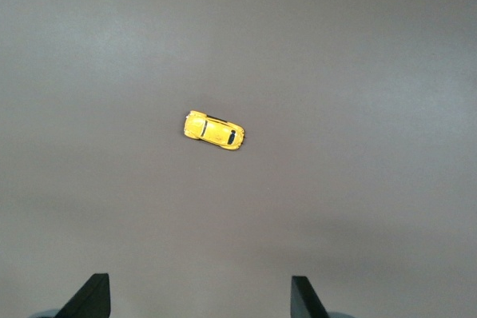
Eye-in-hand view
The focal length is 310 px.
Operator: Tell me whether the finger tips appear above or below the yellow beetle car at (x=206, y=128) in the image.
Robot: Below.
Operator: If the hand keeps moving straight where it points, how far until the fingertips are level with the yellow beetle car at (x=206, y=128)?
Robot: Approx. 388 mm.
